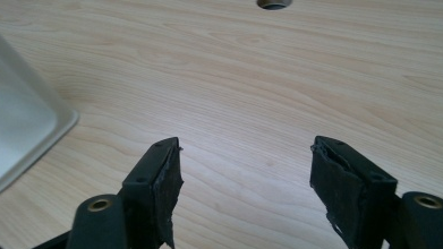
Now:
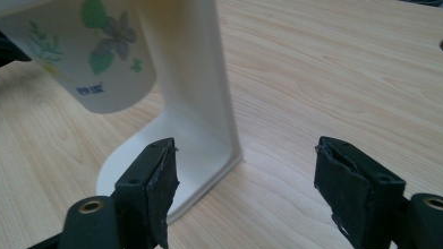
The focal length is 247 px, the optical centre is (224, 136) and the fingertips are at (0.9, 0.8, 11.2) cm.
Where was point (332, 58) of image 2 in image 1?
[171, 24]
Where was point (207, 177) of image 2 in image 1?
[36, 144]
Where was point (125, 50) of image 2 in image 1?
out of view
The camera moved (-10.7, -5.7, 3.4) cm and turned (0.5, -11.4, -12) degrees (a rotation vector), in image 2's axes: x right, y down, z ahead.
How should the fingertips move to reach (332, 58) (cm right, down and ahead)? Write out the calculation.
Match in image 1: (171, 24)
Lens distortion: small
With the camera's turn undone = (171, 24) rotated by (-0.5, 11.4, 12) degrees = (244, 25)
Disparity in x = 244 − 332 = -88 px
Pixels from centre = 244 − 224 = 20 px
Depth = (focal length × move right − pixels from centre × move ahead) / disparity = (247 × (-10.7) − 20 × 3.4) / (-88) = (-2642.9 − 68) / (-88) = -2710.9 / (-88) = 30.8 cm
Right of the camera ≈ 13.6 cm
Down from the camera ≈ -9.9 cm
Offset = (right, down, depth) − fingertips = (13.6, -9.9, 30.8) − (0.9, 0.8, 11.2) = (12.7, -10.7, 19.6) cm
Is that point where the fingertips would close? no
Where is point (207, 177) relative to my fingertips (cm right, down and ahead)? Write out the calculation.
Match in image 1: (36, 144)
Lens distortion: small
With the camera's turn undone = (36, 144) rotated by (-0.5, 11.4, 12) degrees = (106, 115)
Disparity in x = 106 − 207 = -101 px
Pixels from centre = 106 − 224 = -118 px
Depth = (focal length × move right − pixels from centre × move ahead) / disparity = (247 × (-10.7) − (-118) × 3.4) / (-101) = (-2642.9 − (-401.2)) / (-101) = -2241.7 / (-101) = 22.2 cm
Right of the camera = (x − centre x) × depth / focal length = (207 − 224) × 22.2 / 247 = -1.5 cm
Down from the camera = (y − centre y) × depth / focal length = (177 − 136) × 22.2 / 247 = 3.7 cm
Offset = (right, down, depth) − fingertips = (-1.5, 3.7, 22.2) − (0.9, 0.8, 11.2) = (-2.4, 2.9, 11.0) cm
Is that point where the fingertips would close? no
